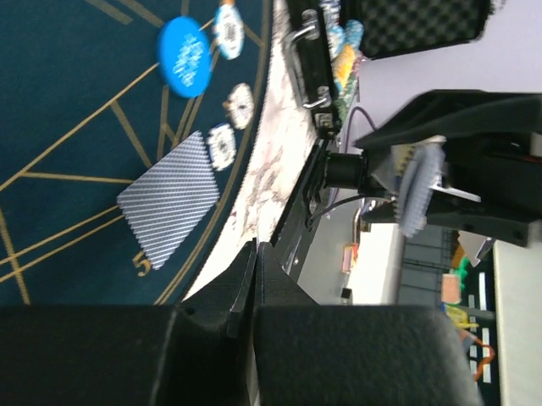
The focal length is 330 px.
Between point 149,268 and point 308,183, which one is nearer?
point 149,268

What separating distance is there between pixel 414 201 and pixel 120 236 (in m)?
0.191

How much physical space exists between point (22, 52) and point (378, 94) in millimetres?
758

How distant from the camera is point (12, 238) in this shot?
14.2 centimetres

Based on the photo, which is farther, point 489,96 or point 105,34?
point 489,96

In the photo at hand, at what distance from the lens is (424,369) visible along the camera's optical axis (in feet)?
0.098

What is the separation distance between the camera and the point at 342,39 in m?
0.488

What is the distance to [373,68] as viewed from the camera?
2.423ft

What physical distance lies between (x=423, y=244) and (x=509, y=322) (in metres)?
0.803

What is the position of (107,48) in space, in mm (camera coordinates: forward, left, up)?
(172, 87, 83)

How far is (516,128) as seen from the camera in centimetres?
20.8

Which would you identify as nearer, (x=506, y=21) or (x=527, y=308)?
(x=506, y=21)

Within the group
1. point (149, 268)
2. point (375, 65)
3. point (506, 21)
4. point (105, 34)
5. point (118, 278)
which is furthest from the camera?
point (375, 65)

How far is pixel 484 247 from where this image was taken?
77.2 centimetres

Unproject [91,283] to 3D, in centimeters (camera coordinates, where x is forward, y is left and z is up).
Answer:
(18.1, 10.0, -4.2)

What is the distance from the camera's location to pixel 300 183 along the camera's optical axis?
0.514 meters

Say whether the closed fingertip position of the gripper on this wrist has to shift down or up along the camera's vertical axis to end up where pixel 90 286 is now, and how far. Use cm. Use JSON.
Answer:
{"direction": "down", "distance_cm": 2.5}

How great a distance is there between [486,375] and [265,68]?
9.068 ft

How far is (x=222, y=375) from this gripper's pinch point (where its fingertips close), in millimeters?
92

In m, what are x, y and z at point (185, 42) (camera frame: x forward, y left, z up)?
(0.218, 0.059, 0.109)

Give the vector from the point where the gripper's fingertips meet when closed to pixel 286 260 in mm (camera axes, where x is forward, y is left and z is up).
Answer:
(341, -26, -59)

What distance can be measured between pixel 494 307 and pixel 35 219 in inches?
117.41

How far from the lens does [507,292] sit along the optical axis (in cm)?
252.3

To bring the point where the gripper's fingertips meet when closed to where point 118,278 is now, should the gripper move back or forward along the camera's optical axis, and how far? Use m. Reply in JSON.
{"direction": "forward", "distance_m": 0.049}

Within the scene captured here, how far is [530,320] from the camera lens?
2.381 m

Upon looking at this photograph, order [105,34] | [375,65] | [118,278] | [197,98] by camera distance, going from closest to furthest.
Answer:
[105,34], [118,278], [197,98], [375,65]

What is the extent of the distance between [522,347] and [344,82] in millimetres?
2703
